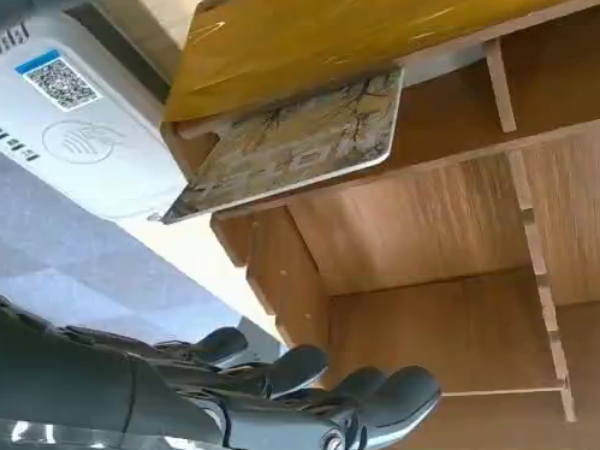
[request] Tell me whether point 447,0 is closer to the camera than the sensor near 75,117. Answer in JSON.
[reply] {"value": true}
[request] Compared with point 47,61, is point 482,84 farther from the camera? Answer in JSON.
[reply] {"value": false}
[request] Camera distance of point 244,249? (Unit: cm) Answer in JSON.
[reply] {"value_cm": 19.9}
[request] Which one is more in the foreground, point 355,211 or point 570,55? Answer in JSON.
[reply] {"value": "point 570,55"}
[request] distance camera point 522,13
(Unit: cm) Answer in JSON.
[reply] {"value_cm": 12.4}
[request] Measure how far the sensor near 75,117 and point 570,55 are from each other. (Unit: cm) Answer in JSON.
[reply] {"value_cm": 18.8}
